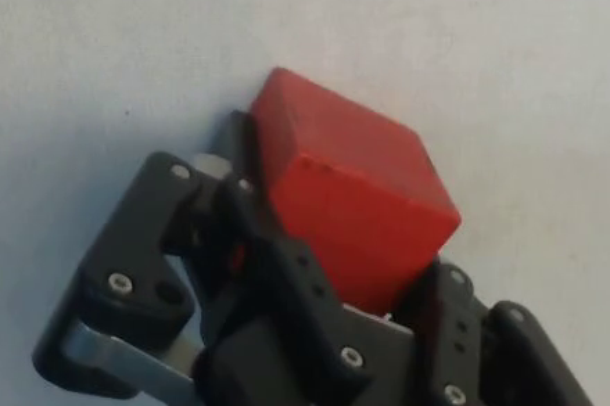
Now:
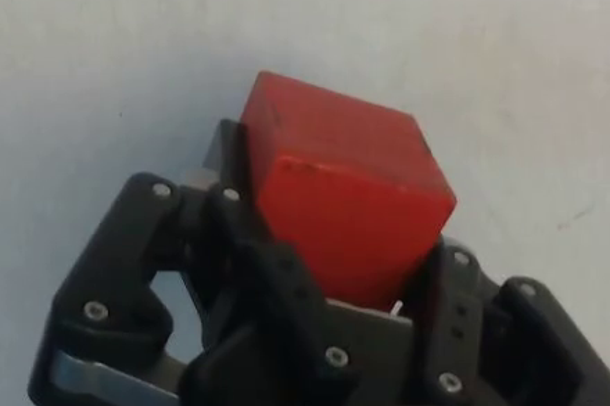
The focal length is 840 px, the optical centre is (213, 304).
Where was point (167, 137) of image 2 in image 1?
[184, 147]
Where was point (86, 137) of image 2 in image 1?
[75, 142]
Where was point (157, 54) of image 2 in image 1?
[185, 35]
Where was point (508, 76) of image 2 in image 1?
out of view
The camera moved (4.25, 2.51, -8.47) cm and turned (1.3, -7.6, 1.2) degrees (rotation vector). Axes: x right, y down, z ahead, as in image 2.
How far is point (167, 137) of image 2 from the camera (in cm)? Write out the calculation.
In image 1: (184, 147)
Lens distortion: small
Corrected for the turn = (184, 147) rotated by (-1.3, 7.6, -1.2) degrees = (292, 166)
Disparity in x = 292 - 167 = 125 px
Pixels from centre = 292 - 213 = 79 px
Depth = (focal length * move right - pixels from centre * move ahead) / disparity = (840 * 4.25 - 79 * (-8.47)) / 125 = (3570 - (-669.13)) / 125 = 4239.13 / 125 = 33.9 cm
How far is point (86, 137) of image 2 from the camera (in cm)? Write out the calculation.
In image 1: (75, 142)
Lens distortion: small
Corrected for the turn = (75, 142) rotated by (-1.3, 7.6, -1.2) degrees = (185, 165)
Disparity in x = 185 - 86 = 99 px
Pixels from centre = 185 - 213 = -28 px
Depth = (focal length * move right - pixels from centre * move ahead) / disparity = (840 * 4.25 - (-28) * (-8.47)) / 99 = (3570 - 237.16) / 99 = 3332.84 / 99 = 33.7 cm
